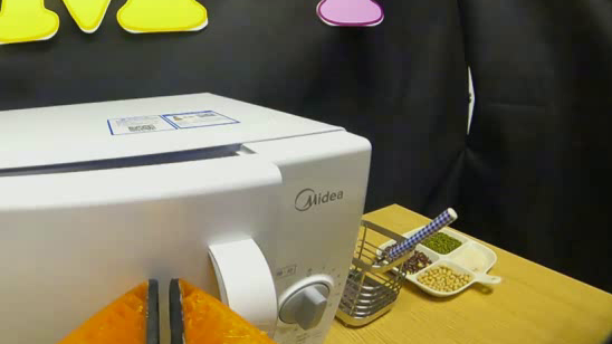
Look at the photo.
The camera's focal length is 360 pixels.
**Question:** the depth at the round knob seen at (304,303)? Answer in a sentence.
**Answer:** The depth is 201 mm.

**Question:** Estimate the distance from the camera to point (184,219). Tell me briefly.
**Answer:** Estimated at 133 mm.

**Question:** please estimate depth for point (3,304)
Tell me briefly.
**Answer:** Approximately 101 mm.

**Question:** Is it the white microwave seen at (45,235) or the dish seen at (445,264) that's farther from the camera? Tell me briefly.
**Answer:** Probably the dish.

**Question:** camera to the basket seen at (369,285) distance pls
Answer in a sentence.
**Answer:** I'd say 365 mm.

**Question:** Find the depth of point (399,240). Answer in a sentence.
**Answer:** It's roughly 373 mm from the lens.

